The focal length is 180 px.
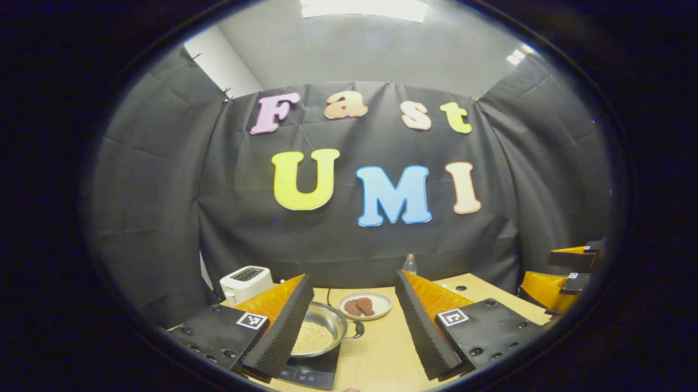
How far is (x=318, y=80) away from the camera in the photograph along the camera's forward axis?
203.7cm

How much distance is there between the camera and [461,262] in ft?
2.56

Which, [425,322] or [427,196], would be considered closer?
[425,322]

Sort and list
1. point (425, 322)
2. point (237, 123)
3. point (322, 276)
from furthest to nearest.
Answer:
1. point (237, 123)
2. point (322, 276)
3. point (425, 322)

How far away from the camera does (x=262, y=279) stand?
0.57m

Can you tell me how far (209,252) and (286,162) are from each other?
81.2 centimetres

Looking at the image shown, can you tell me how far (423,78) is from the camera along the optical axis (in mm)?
1764

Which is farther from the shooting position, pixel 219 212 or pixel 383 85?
pixel 383 85

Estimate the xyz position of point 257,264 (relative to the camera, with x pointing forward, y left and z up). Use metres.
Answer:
(0.802, 0.498, -0.405)

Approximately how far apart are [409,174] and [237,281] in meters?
0.96

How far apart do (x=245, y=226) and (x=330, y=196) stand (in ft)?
1.65

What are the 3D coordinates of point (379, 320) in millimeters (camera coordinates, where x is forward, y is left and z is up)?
(492, -117, -511)

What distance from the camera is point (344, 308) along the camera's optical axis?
0.58 metres

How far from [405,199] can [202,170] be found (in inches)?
50.29

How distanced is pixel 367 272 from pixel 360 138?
81.1cm

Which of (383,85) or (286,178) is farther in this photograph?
(383,85)

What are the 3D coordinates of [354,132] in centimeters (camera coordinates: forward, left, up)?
(90.5, -3.2, 42.7)

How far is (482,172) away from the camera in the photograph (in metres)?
0.83

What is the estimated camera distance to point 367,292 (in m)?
0.69

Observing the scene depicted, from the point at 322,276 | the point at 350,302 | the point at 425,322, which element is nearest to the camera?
the point at 425,322

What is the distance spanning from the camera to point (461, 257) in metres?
0.78

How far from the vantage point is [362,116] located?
0.92 meters

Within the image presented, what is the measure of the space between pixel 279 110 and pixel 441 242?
1.32 meters
